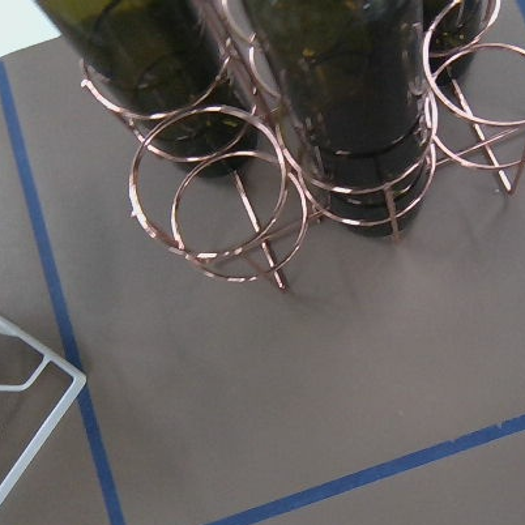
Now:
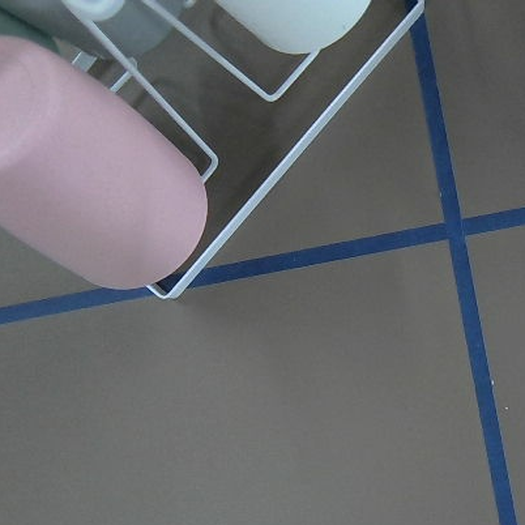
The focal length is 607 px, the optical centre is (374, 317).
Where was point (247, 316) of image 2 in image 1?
out of view
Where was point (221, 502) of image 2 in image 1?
out of view
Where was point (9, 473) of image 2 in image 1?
out of view
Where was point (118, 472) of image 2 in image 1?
out of view
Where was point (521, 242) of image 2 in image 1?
out of view
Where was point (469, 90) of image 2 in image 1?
[129, 438]
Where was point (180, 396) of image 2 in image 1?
out of view
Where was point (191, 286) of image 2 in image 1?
out of view
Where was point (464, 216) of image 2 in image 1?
out of view
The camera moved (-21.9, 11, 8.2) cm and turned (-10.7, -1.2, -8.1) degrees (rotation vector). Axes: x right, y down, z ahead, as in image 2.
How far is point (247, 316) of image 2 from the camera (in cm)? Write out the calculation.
Match in image 1: out of view, so can't triangulate
Depth ~ 35.7 cm
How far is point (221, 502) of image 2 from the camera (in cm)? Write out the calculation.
Match in image 1: out of view, so can't triangulate
Depth ~ 36.0 cm
